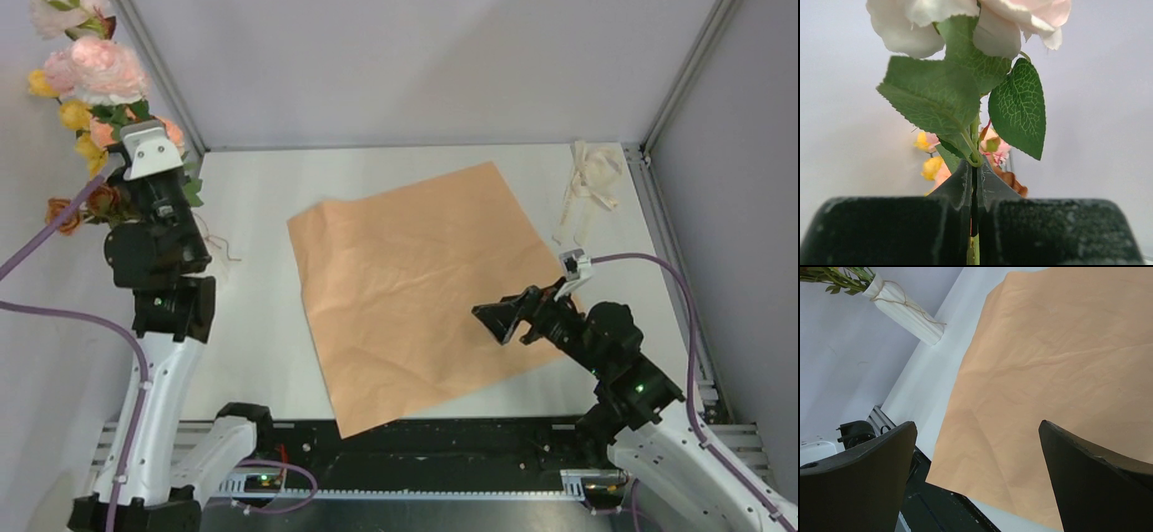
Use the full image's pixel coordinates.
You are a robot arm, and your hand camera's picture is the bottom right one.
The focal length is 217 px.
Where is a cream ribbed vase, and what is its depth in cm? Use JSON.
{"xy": [905, 310], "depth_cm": 61.3}
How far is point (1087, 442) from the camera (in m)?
0.101
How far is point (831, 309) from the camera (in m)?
0.641
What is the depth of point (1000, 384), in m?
0.446
